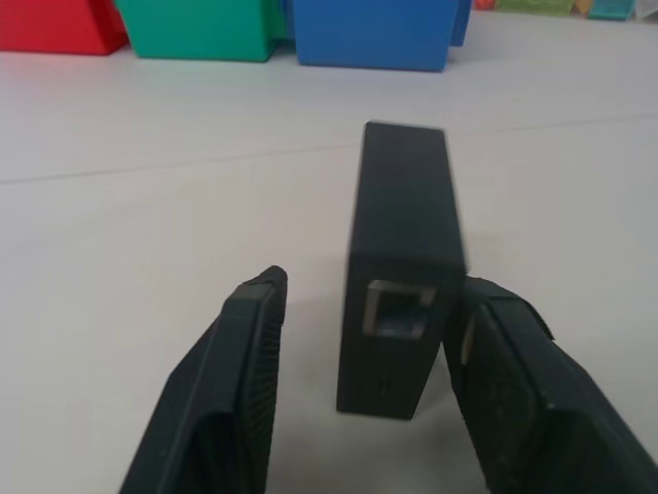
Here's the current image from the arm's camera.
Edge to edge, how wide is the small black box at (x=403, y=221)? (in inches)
Maybe 0.8 inches.
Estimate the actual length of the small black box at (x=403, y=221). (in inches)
It measures roughly 3.0 inches.
